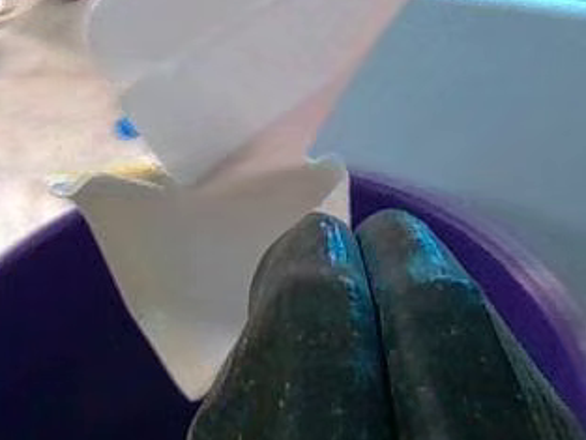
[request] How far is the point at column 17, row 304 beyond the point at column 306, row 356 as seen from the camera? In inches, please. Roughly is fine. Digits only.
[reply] 11
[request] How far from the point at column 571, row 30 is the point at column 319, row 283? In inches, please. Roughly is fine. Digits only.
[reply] 14
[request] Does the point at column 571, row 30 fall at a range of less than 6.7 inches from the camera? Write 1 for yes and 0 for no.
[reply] 0
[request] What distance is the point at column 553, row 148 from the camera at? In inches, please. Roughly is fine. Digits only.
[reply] 16
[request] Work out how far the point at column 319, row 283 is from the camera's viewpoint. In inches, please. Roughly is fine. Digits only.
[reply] 3
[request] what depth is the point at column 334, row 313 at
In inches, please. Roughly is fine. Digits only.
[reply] 3
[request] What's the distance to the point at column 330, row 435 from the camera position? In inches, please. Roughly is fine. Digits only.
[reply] 2
